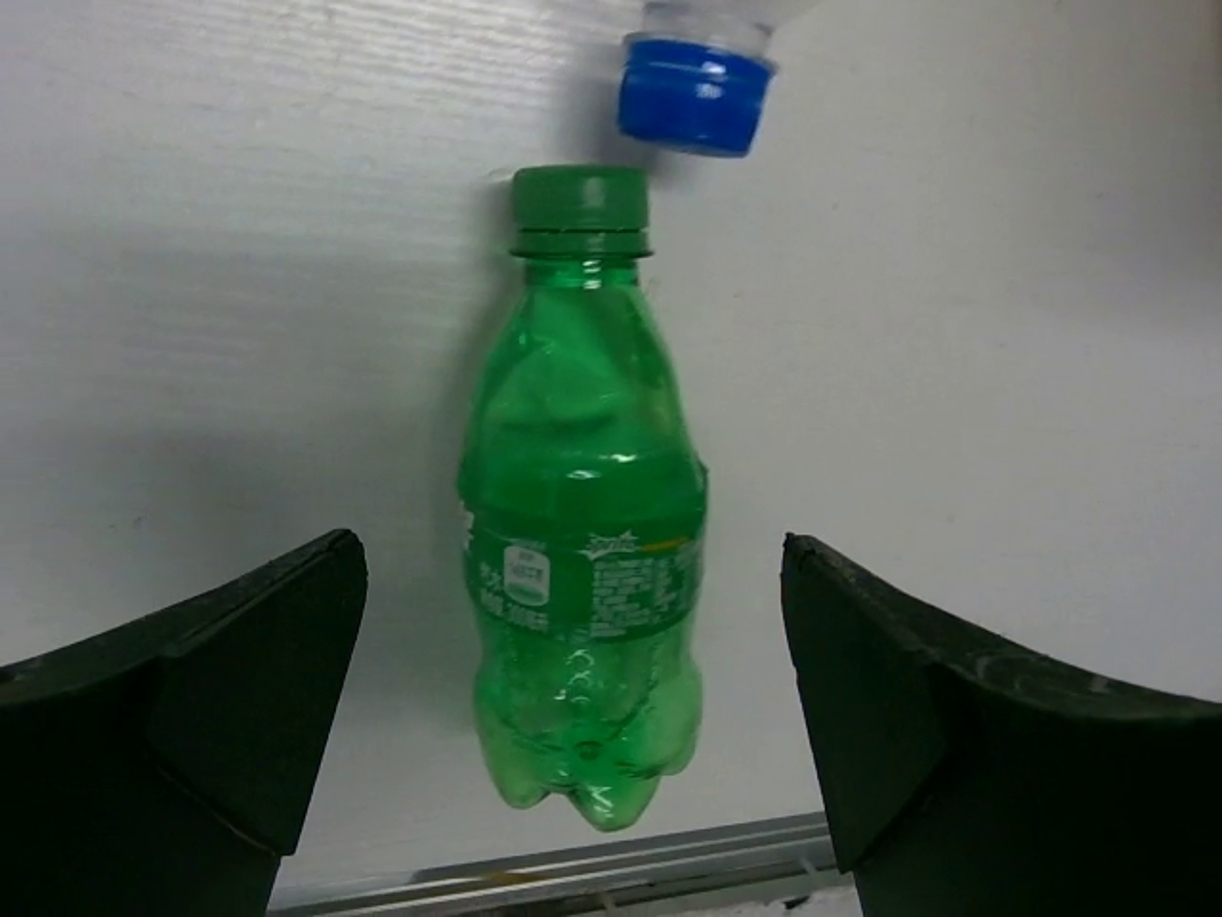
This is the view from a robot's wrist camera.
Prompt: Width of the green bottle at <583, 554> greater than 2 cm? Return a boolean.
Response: True

